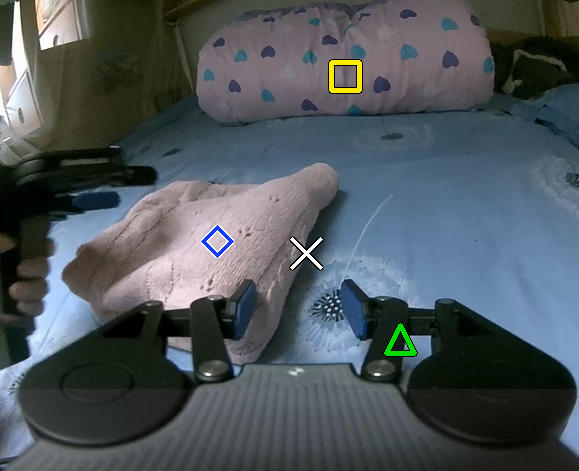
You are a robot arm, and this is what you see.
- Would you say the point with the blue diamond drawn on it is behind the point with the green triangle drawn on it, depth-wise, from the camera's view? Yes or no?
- yes
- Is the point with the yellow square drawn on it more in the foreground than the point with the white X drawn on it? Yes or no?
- no
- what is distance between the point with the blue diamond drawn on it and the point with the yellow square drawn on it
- 60.6 cm
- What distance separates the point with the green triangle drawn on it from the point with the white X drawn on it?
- 20.6 cm
